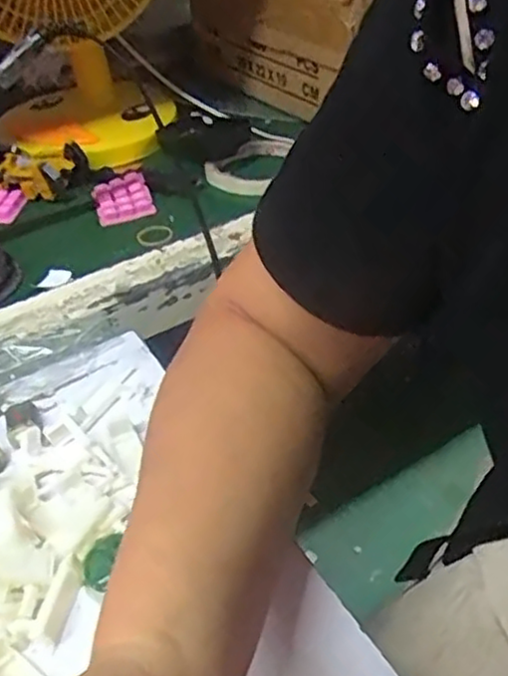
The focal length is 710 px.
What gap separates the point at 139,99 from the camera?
777 millimetres

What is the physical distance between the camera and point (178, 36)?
0.852 metres

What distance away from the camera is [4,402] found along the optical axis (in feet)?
1.521

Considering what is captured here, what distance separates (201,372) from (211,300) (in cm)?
5.4

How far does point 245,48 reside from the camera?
2.630ft

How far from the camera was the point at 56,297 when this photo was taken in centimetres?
52.7

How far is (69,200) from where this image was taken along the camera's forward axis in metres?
0.659

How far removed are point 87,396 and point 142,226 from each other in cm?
20.8

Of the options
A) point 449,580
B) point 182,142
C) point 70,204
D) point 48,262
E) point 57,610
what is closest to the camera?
point 57,610

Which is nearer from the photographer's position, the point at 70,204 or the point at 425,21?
the point at 425,21

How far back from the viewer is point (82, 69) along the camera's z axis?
75.8 cm

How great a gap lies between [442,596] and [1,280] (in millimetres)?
392

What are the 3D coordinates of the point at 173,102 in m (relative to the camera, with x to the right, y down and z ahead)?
(-0.089, -0.262, 0.785)

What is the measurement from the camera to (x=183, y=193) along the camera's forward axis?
651mm

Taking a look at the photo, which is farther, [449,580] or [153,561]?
[449,580]

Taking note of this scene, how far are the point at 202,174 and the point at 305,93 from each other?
171mm

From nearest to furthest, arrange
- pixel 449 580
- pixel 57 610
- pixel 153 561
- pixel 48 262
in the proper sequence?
pixel 153 561
pixel 57 610
pixel 449 580
pixel 48 262

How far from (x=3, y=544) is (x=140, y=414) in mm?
118

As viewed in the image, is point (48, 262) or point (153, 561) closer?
point (153, 561)

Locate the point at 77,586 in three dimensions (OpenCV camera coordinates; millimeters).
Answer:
(-88, 124, 354)

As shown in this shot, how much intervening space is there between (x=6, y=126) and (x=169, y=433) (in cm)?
56.4

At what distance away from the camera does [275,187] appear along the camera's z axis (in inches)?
13.58

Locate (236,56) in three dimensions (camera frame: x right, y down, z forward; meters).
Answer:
(-0.020, -0.327, 0.817)
